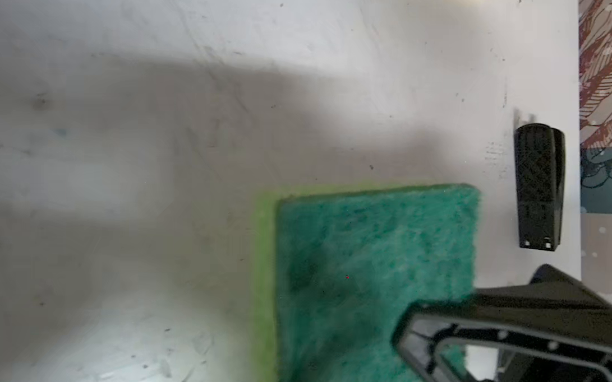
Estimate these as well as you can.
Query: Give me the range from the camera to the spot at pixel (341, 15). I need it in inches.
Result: 7.3
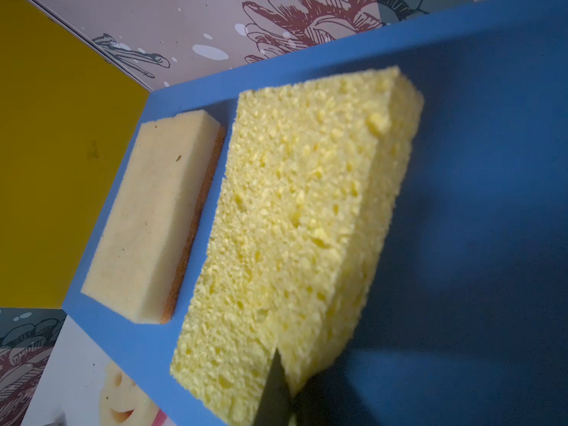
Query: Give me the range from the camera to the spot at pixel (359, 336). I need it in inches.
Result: 3.6
